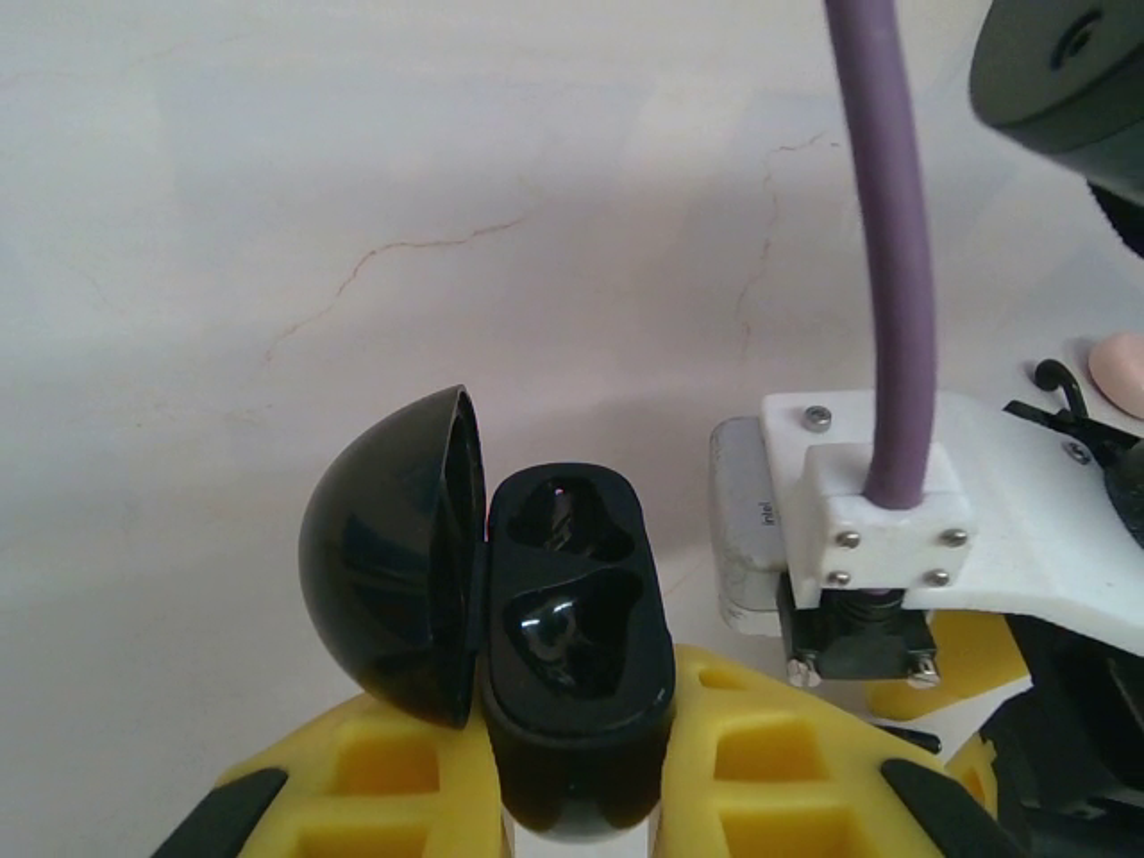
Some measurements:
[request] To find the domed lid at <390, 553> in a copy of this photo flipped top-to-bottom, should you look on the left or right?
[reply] left
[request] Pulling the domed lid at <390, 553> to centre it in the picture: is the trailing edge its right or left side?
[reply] left
